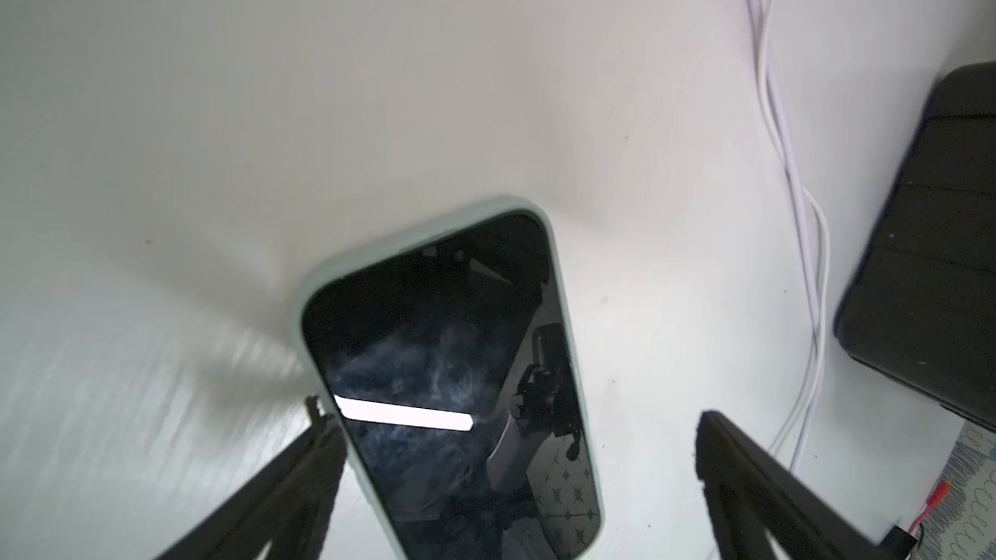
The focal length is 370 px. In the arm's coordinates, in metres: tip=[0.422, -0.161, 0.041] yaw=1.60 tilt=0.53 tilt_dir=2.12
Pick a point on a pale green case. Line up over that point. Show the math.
Pale green case: pixel (427, 235)
Going straight down, the gripper lands at: (485, 377)
Error right in the image ≈ -0.017 m
Error up in the image ≈ 0.047 m
Image right, in the arm's axes = (cos(yaw), sin(yaw)) = (cos(1.60), sin(1.60)) = (-0.029, 1.000)
Image up, in the arm's axes = (-sin(yaw), cos(yaw)) = (-1.000, -0.029)
Move = error right × image right + error up × image up = -0.017 × (-0.029, 1.000) + 0.047 × (-1.000, -0.029) = (-0.047, -0.018) m
Target = tip + move = (0.422, -0.161) + (-0.047, -0.018) = (0.375, -0.179) m
Length of the move = √((-0.047)² + (-0.018)²) = 0.050 m
Lined up before the move (within 0.02 m)? 0.050 ≥ 0.02, so no
